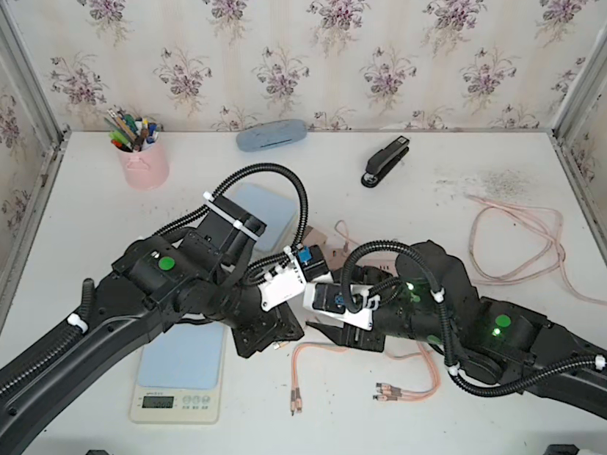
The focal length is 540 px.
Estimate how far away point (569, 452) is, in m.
0.660
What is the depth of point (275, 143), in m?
1.170
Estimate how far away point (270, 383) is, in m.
0.861
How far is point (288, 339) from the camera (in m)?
0.690
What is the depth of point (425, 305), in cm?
56.5
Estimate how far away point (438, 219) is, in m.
1.079
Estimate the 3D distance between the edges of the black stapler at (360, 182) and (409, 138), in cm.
14.9
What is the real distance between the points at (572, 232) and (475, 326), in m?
0.605
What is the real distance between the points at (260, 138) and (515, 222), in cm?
55.3
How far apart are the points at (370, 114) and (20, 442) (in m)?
0.964
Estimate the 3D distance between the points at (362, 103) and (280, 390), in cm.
64.2
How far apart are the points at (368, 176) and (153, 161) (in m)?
0.439
